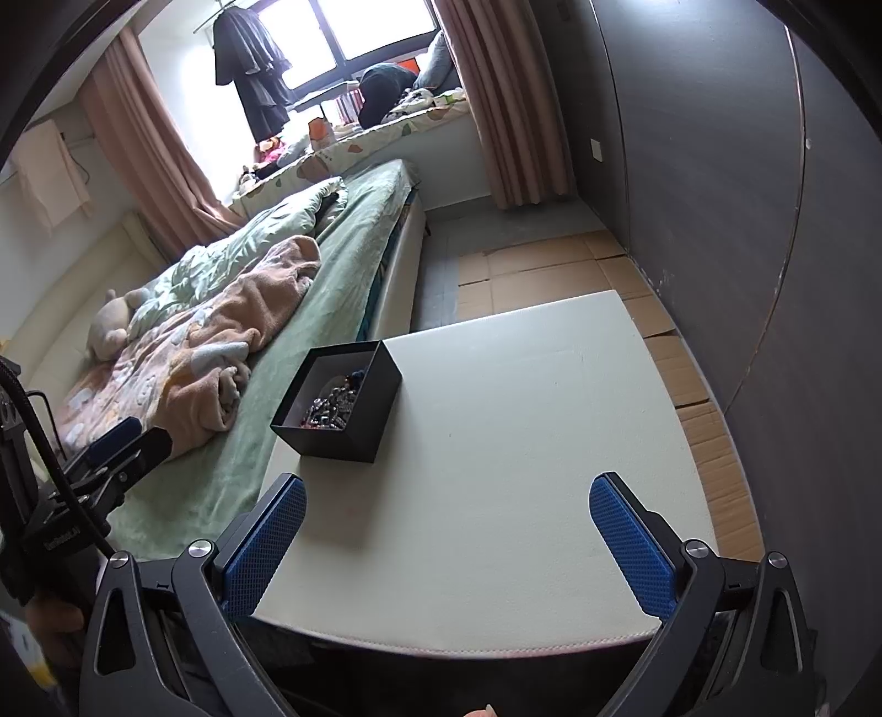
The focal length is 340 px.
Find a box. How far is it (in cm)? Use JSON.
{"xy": [359, 439], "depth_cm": 30.4}
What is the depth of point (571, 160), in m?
1.38
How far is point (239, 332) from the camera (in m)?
0.53
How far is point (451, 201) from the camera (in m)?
1.65
